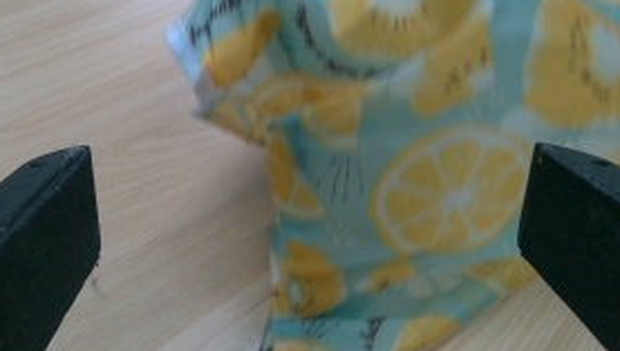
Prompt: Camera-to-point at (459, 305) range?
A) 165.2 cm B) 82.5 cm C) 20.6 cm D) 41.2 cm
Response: C

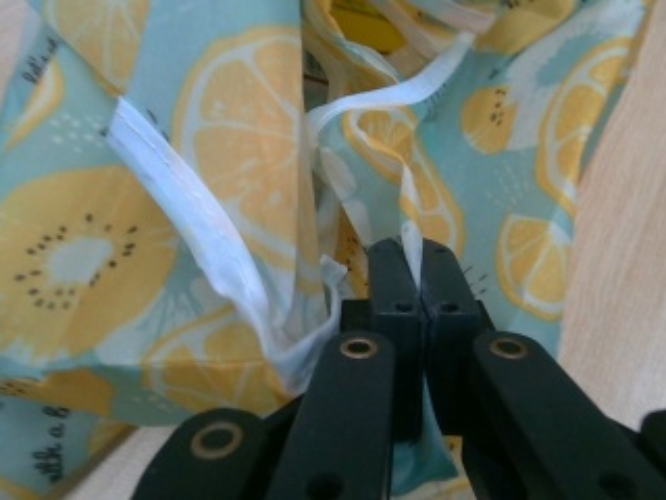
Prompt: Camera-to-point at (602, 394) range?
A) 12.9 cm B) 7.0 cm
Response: A

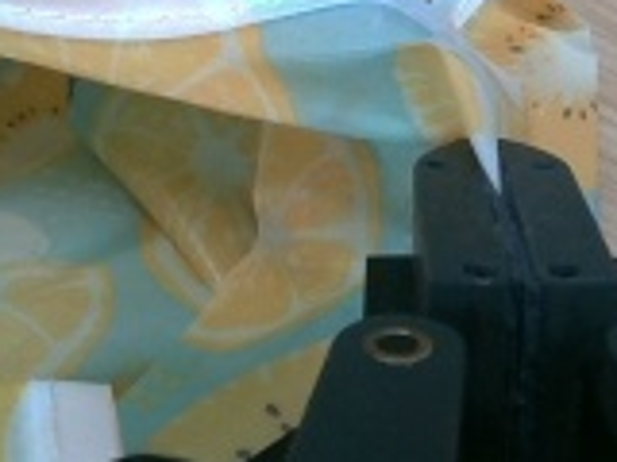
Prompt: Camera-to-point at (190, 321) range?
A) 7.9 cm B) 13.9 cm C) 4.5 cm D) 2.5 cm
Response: B

